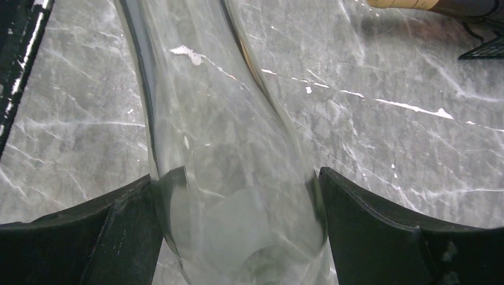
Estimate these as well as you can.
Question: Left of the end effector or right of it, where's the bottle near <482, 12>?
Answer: Right

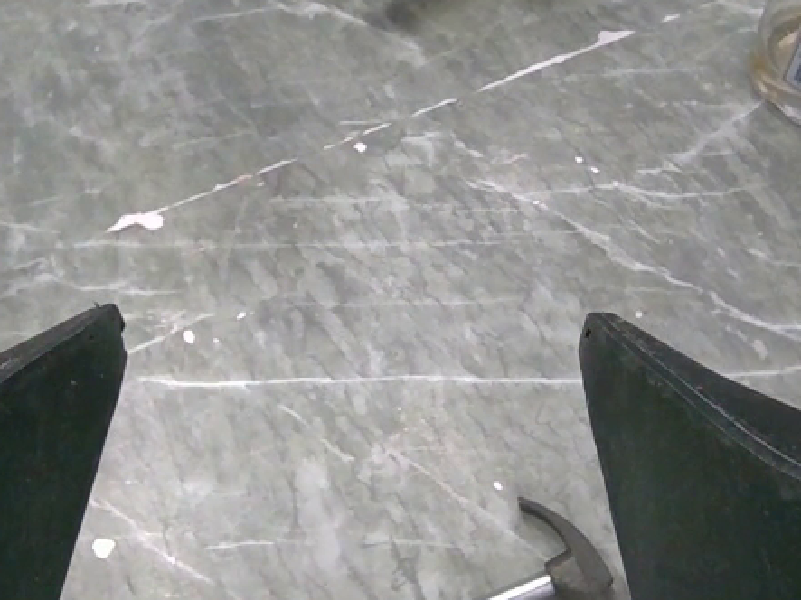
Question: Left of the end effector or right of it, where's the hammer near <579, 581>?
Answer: Right

